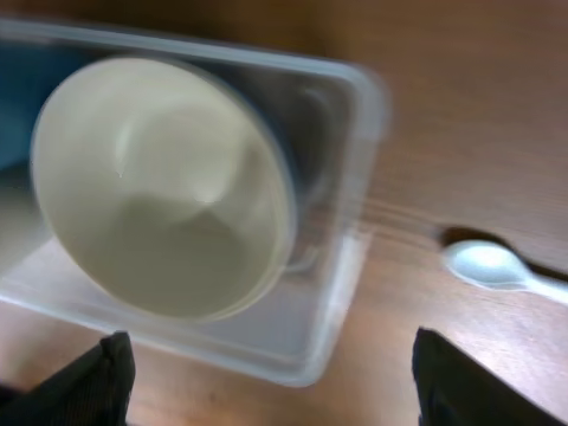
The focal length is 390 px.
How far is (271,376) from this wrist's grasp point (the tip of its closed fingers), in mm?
296

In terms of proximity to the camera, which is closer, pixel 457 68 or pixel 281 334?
pixel 457 68

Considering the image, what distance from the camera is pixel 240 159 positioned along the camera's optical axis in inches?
11.53

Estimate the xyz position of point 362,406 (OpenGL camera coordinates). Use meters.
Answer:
(0.072, -0.177, -0.354)

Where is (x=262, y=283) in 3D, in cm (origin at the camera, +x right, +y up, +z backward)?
(-1.3, -4.1, -22.5)

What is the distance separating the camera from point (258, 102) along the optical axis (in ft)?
0.901

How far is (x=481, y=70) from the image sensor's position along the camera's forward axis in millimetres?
241

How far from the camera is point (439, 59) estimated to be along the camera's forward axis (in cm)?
24.4

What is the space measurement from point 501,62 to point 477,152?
56 millimetres

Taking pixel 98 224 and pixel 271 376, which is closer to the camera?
pixel 98 224

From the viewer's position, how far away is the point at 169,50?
274 mm

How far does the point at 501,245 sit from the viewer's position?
0.277 m

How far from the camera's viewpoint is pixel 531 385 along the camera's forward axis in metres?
0.310

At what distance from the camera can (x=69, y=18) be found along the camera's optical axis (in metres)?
0.281

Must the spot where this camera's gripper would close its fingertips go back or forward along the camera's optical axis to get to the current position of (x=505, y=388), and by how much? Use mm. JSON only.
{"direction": "back", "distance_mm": 27}

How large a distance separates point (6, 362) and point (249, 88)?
17.83 inches

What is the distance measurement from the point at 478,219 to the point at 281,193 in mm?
149

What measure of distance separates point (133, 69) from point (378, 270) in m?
0.221

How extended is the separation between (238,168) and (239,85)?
6.1cm

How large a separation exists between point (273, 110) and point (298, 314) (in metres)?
0.172

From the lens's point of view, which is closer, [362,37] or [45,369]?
[362,37]

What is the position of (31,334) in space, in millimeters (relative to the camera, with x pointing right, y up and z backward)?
(-288, -138, -420)

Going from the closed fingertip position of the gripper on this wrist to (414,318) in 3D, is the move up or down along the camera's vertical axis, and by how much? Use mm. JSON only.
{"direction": "down", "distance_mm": 50}

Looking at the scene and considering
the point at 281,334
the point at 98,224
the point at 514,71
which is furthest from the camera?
the point at 281,334

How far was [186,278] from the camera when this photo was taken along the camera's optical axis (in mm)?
267

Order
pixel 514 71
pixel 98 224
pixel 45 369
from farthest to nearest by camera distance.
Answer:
1. pixel 45 369
2. pixel 98 224
3. pixel 514 71

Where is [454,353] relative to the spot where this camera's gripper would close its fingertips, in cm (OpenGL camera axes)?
(4.0, 0.6, 1.4)
